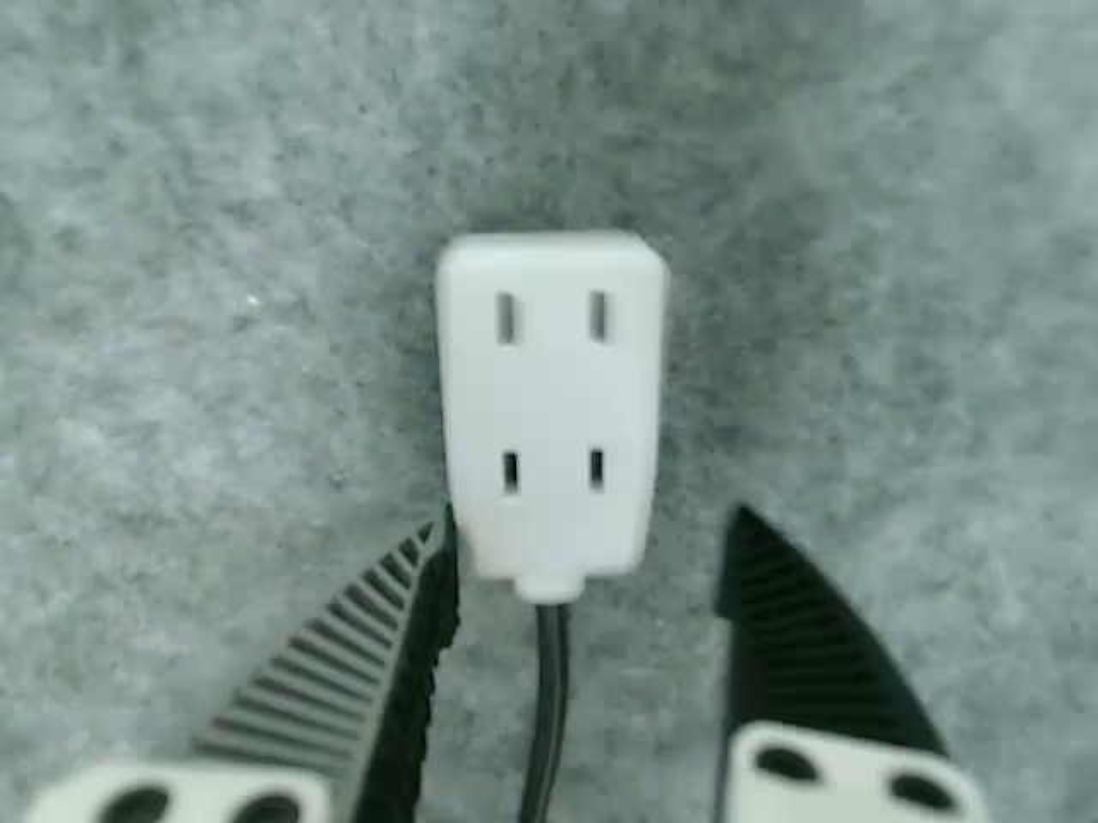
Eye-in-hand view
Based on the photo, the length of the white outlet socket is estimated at 57 mm.
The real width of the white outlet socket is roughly 31 mm.
